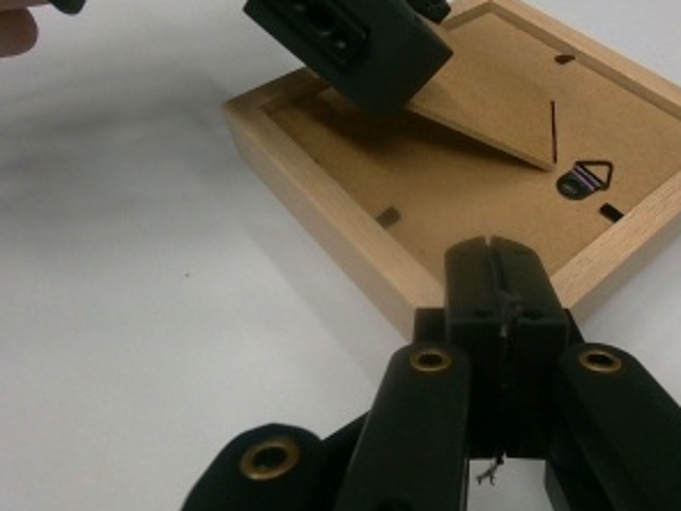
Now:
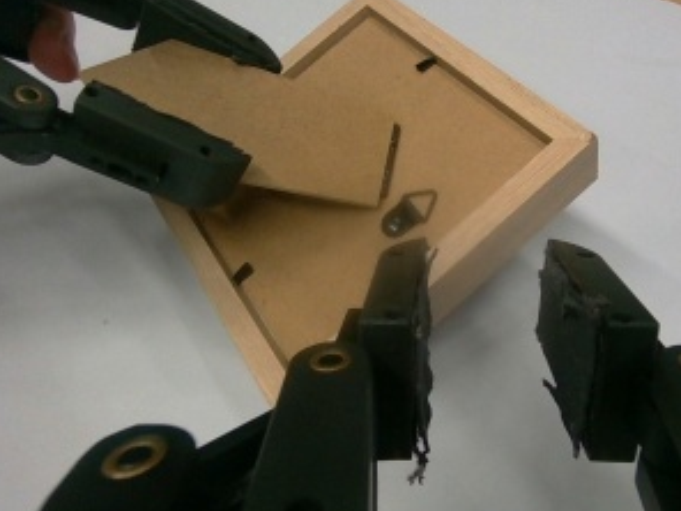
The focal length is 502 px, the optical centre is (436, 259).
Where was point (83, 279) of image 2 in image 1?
[160, 223]
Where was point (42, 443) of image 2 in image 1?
[115, 413]
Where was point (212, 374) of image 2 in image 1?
[317, 345]
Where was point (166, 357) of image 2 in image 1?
[261, 322]
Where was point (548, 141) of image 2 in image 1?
moved
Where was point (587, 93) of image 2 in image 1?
out of view
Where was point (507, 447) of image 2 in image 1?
out of view
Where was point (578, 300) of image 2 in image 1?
on the gripper
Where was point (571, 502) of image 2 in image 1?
out of view
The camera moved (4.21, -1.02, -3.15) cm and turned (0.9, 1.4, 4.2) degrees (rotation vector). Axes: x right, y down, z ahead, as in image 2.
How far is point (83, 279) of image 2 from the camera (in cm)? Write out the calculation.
Match in image 1: (160, 223)
Lens distortion: small
With the camera's turn undone = (160, 223) rotated by (-0.9, -1.4, -4.2) degrees = (142, 251)
Shift in x = 142 - 83 = 59 px
Pixels from centre = 142 - 436 = -294 px
Depth = (focal length * move right - pixels from centre * move ahead) / shift = (502 * 4.21 - (-294) * (-3.15)) / 59 = (2113.42 - 926.1) / 59 = 1187.32 / 59 = 20.1 cm
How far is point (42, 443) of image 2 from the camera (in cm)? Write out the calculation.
Match in image 1: (115, 413)
Lens distortion: small
With the camera's turn undone = (115, 413) rotated by (-0.9, -1.4, -4.2) degrees = (108, 448)
Shift in x = 108 - 42 = 66 px
Pixels from centre = 108 - 436 = -328 px
Depth = (focal length * move right - pixels from centre * move ahead) / shift = (502 * 4.21 - (-328) * (-3.15)) / 66 = (2113.42 - 1033.2) / 66 = 1080.22 / 66 = 16.4 cm
